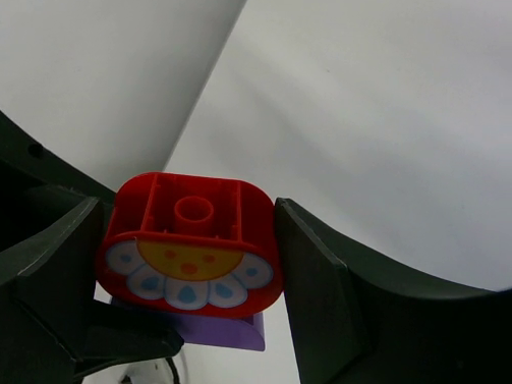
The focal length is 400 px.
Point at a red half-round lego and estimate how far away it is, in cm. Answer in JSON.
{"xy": [187, 248], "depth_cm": 12.3}
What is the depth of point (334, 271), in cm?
8.3
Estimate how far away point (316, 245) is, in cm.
9.6
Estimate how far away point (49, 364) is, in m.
0.09
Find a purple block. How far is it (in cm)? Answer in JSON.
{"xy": [204, 330], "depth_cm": 14.3}
